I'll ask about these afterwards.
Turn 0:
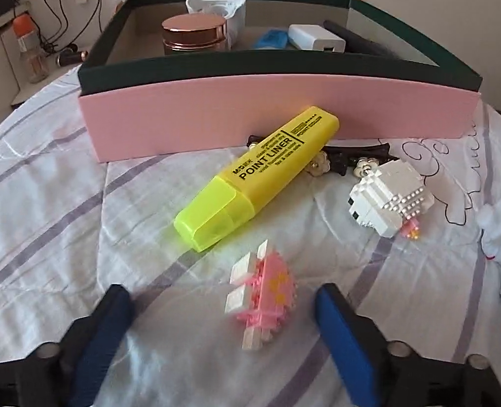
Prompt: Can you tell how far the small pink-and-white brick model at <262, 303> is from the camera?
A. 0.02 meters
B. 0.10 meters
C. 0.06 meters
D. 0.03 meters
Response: B. 0.10 meters

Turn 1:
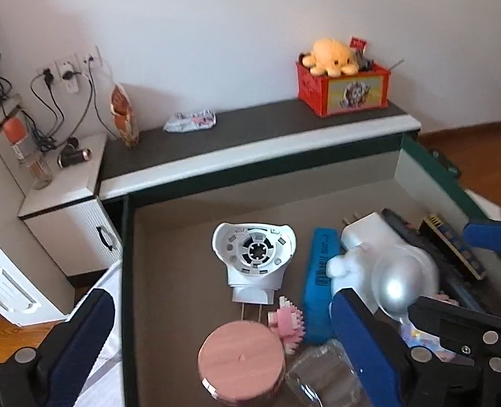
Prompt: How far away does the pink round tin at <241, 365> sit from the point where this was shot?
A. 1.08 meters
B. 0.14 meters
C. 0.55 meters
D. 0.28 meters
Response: B. 0.14 meters

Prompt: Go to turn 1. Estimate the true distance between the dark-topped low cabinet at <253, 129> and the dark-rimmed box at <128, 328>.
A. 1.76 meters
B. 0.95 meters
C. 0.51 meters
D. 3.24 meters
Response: B. 0.95 meters

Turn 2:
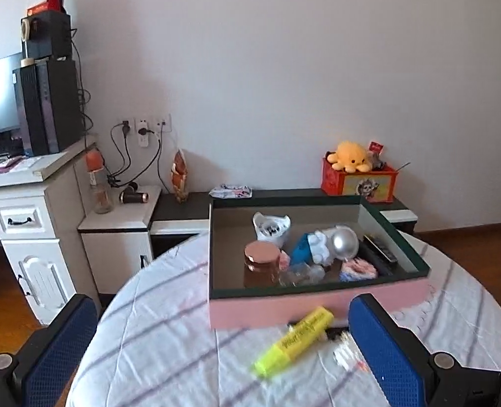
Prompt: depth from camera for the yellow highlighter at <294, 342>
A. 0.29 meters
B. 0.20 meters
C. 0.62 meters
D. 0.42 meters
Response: A. 0.29 meters

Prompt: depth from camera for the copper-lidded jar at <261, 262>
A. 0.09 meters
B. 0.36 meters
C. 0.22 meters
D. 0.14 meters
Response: B. 0.36 meters

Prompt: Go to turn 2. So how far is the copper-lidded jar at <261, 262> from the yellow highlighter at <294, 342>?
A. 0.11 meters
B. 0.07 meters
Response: A. 0.11 meters

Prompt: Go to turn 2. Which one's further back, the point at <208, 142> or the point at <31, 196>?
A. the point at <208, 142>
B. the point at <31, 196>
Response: A. the point at <208, 142>

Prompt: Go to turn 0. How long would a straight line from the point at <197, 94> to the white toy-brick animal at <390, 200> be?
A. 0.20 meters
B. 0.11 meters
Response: B. 0.11 meters

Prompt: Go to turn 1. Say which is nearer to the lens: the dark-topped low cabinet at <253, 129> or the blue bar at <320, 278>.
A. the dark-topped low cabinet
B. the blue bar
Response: B. the blue bar

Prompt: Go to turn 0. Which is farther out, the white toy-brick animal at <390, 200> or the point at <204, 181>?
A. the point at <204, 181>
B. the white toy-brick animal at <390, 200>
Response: A. the point at <204, 181>

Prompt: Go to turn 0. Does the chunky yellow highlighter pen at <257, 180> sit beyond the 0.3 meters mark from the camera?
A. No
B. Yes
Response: A. No

